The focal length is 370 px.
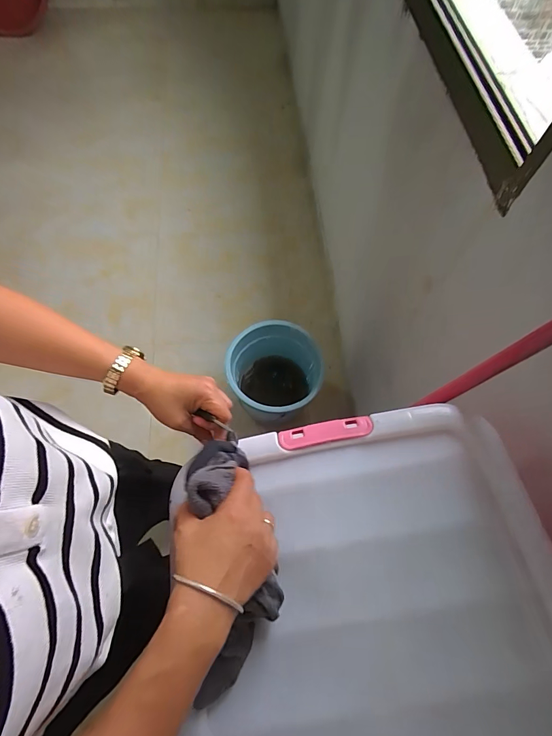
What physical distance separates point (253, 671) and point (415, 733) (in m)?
0.153

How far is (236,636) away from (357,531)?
15.8 centimetres

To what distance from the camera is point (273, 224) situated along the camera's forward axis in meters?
1.973

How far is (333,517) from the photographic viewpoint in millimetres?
412

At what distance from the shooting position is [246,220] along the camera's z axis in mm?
1979

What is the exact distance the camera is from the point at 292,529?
0.409 meters

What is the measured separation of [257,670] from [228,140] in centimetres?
225.4

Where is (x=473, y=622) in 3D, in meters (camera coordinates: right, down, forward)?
(0.186, 0.239, 0.345)

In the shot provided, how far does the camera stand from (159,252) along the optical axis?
1973 millimetres

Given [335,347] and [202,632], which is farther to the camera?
[335,347]

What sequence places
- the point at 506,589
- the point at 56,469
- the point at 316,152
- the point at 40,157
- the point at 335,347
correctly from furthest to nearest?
1. the point at 40,157
2. the point at 316,152
3. the point at 335,347
4. the point at 506,589
5. the point at 56,469

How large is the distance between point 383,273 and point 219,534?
1677 millimetres

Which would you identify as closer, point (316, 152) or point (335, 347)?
point (335, 347)

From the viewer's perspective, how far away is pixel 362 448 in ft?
1.465

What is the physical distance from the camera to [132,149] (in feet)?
6.725

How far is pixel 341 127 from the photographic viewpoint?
5.777ft

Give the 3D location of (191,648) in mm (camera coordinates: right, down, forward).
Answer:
(-63, 208, 272)

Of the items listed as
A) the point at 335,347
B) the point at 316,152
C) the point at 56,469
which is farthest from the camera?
the point at 316,152

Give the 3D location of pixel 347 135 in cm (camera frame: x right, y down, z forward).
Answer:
(34.0, -110.4, 174.3)

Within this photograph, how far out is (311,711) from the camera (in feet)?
1.134

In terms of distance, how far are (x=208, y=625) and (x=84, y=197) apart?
2.294 m

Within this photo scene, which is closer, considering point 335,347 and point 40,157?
point 335,347

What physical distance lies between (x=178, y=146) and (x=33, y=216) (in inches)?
35.18
